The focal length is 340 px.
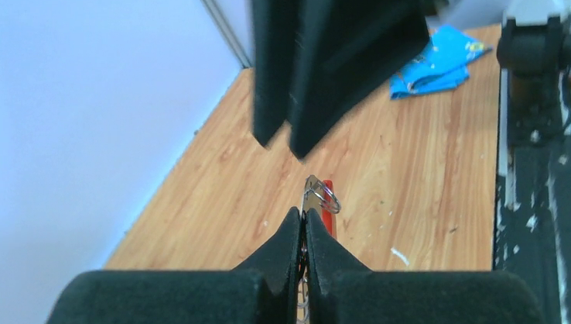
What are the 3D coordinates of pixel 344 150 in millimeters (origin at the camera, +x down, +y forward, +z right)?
(-21, 627, 112)

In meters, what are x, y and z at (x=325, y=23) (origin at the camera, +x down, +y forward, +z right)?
(-0.050, 0.122, 0.015)

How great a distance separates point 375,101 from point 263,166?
10.57 inches

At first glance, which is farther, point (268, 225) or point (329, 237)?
point (268, 225)

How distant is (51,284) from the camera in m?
0.657

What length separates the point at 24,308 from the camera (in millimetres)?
623

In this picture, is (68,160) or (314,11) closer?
(314,11)

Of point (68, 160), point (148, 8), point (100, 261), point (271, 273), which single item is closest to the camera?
point (271, 273)

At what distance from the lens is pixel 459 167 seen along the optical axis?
1.617ft

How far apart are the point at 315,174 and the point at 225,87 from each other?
55.2 cm

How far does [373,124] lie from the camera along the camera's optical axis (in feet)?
2.105

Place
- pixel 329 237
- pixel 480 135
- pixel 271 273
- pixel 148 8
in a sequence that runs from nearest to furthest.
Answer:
pixel 271 273 < pixel 329 237 < pixel 480 135 < pixel 148 8

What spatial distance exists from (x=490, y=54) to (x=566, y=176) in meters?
0.316

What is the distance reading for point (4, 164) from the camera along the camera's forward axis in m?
0.606

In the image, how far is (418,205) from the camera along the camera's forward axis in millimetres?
481

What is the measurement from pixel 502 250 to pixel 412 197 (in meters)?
0.140

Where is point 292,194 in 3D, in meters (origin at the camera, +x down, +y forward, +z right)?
(0.060, 0.609, 0.013)

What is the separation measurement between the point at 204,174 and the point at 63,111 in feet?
0.982

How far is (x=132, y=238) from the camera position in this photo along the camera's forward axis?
28.86 inches

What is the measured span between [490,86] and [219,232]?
0.559 meters

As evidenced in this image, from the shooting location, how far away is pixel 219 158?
791 millimetres

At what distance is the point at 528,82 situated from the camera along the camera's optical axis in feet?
1.520

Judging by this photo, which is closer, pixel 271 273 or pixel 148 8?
pixel 271 273
